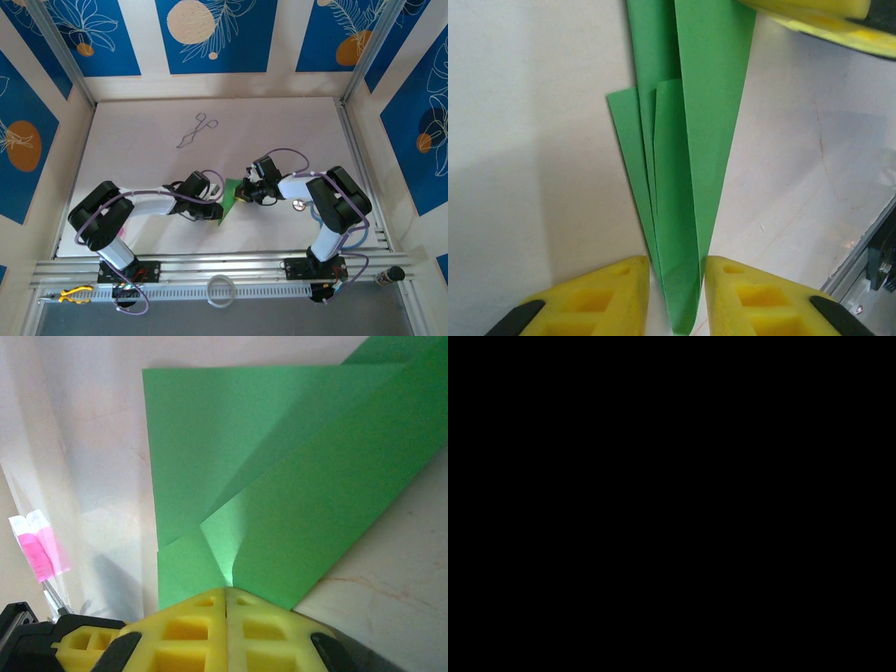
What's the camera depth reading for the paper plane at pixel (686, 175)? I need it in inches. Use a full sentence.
Along the camera's viewing axis, the paper plane at pixel (686, 175) is 3.5 in out.

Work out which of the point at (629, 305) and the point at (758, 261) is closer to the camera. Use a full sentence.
Out of the point at (629, 305) and the point at (758, 261), closest to the camera is the point at (629, 305).

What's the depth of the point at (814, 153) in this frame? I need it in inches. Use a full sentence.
Relative to the camera, the point at (814, 153) sits at a depth of 5.9 in.

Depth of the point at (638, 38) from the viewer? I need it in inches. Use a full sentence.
The camera depth at the point at (638, 38) is 2.8 in.

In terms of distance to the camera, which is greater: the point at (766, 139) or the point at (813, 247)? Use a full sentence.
Comparing the point at (813, 247) and the point at (766, 139), the more distant object is the point at (813, 247).

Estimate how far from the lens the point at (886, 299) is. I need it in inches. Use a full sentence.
From where the picture was taken, the point at (886, 299) is about 15.1 in away.

